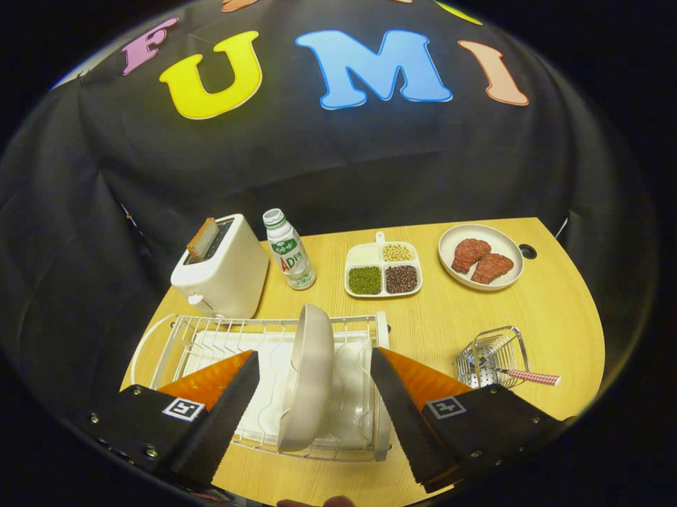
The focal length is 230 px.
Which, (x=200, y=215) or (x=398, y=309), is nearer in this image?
(x=398, y=309)

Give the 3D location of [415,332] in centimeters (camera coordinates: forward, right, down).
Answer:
(36.2, 13.6, 15.3)

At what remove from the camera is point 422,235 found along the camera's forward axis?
1.893 feet

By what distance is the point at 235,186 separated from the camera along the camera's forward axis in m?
0.585

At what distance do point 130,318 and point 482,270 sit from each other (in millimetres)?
1167

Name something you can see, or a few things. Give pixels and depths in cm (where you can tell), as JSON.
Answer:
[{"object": "white wire dish rack", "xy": [172, 345]}, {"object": "small drink bottle", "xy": [289, 250], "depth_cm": 41.4}, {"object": "white toaster", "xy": [225, 271], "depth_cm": 36.8}, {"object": "wooden bench", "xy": [496, 317], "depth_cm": 34.2}, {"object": "small wire basket", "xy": [491, 355]}, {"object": "spoon", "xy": [528, 377]}]

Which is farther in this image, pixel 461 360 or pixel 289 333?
pixel 289 333

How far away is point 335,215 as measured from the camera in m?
0.665

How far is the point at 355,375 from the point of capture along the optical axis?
0.304 metres

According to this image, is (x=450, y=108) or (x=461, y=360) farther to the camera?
(x=450, y=108)

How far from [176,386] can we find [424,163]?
67.0cm

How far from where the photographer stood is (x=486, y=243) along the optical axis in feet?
1.552

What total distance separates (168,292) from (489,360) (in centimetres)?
83.3

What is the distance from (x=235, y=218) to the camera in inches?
18.68

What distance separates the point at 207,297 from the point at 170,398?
34.3 centimetres

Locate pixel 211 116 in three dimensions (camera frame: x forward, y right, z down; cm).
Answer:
(42.8, -31.7, -41.7)

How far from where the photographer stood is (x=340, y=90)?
1.355 feet

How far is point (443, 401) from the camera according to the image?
0.223ft
